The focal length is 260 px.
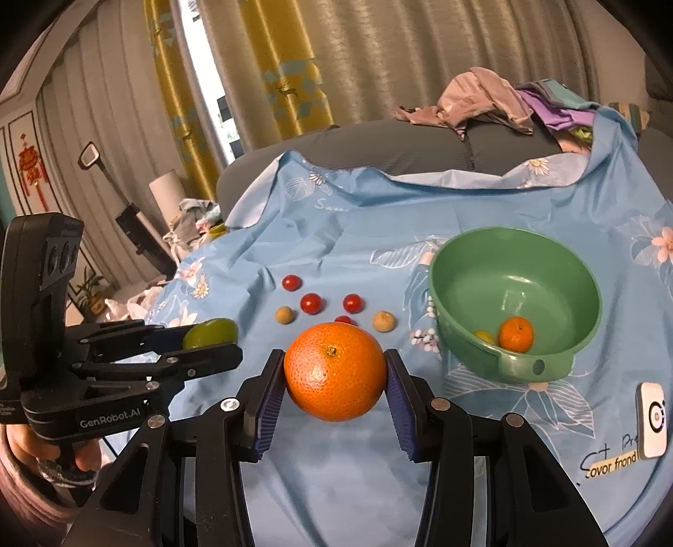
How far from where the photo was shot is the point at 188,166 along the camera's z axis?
1.096 metres

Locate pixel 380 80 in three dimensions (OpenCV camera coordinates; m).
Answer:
(0.180, -0.837, 0.787)

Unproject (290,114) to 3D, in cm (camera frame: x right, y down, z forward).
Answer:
(-18.9, -73.0, 89.7)

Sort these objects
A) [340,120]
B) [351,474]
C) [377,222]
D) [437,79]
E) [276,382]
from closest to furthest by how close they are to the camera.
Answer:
[276,382], [351,474], [377,222], [437,79], [340,120]

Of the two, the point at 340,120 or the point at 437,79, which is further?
the point at 340,120

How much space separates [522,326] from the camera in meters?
0.217

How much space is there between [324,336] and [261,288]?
0.350 metres

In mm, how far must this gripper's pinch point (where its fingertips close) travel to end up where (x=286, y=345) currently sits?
222

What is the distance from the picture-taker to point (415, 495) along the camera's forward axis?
0.152 meters

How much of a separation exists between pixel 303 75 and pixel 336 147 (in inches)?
22.15

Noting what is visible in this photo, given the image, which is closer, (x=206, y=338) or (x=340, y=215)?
(x=206, y=338)

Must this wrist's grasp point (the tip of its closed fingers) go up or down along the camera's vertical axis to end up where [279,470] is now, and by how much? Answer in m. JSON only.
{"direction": "down", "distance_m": 0.130}

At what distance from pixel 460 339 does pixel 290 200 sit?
1.839 feet

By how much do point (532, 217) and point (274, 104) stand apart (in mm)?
1066

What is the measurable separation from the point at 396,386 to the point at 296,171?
26.09 inches

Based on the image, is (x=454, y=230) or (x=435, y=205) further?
(x=435, y=205)

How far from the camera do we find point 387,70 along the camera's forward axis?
2.447ft

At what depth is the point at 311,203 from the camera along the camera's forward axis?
0.652m

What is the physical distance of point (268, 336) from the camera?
1.176ft

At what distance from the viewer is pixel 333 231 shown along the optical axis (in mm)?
524

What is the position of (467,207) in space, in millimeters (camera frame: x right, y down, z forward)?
(287, -176, 493)

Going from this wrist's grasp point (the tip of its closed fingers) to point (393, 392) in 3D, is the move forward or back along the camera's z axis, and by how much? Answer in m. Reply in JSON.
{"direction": "back", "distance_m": 0.035}

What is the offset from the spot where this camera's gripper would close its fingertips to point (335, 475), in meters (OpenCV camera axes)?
(-0.001, 0.130, 0.059)

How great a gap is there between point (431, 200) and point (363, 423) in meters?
0.531

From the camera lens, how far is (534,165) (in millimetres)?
409

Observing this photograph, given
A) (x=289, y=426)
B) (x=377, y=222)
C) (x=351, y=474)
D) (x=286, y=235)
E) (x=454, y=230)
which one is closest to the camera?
(x=351, y=474)

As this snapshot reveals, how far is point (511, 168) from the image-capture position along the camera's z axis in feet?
1.549
